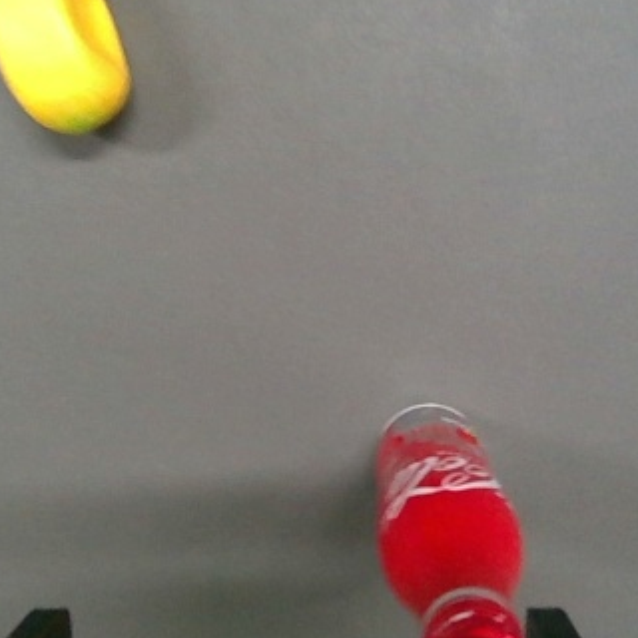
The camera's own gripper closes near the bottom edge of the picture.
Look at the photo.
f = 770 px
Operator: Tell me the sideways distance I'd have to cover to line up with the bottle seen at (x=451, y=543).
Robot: Right 1.7 inches
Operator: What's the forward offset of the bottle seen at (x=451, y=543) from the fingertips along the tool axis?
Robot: 3.0 inches
